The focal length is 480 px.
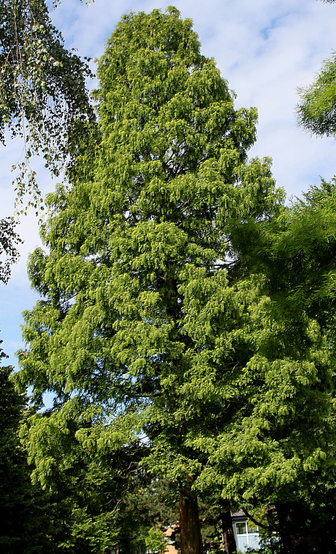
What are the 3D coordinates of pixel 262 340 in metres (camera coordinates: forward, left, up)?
(7.77, -1.53, -1.02)

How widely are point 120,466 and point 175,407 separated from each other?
1872 millimetres

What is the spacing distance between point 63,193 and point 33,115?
346 cm

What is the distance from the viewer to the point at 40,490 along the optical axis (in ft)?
43.2

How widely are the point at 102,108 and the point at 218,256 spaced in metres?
4.39

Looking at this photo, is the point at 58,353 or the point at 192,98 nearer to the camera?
the point at 58,353

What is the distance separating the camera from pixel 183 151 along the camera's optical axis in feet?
33.0

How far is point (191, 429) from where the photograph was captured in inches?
320

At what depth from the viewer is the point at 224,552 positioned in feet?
52.2

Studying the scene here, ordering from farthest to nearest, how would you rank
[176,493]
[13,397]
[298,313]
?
[13,397] > [176,493] > [298,313]

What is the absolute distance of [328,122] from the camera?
5.61 meters

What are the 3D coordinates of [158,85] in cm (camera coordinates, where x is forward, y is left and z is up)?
(1023, 20, 410)

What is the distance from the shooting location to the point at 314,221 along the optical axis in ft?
15.7

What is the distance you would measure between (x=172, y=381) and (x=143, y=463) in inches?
59.0

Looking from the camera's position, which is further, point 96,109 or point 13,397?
point 13,397

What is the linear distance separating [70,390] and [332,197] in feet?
18.1

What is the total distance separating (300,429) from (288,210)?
475 cm

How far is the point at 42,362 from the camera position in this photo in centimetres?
873

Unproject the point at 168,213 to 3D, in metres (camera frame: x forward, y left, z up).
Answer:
(9.41, -0.01, 1.25)

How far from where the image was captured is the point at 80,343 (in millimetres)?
8383

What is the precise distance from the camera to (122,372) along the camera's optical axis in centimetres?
887

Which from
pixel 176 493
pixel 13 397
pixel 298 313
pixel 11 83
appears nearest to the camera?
pixel 298 313
